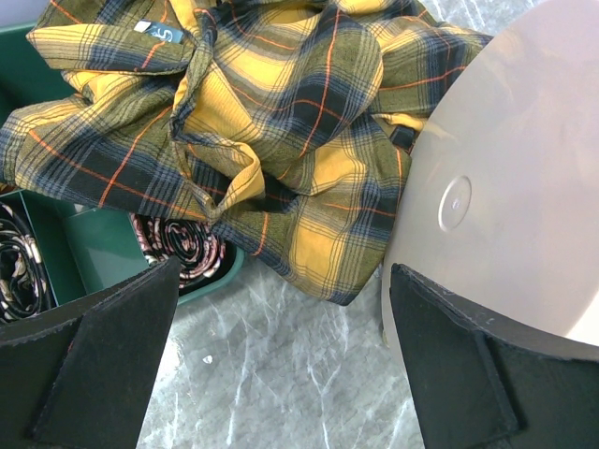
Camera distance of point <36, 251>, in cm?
23.3 cm

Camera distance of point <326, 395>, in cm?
31.2 cm

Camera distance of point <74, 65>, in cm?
24.6 cm

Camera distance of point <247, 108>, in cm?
24.2 cm

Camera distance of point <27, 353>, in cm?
6.7 cm

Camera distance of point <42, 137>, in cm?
21.0 cm

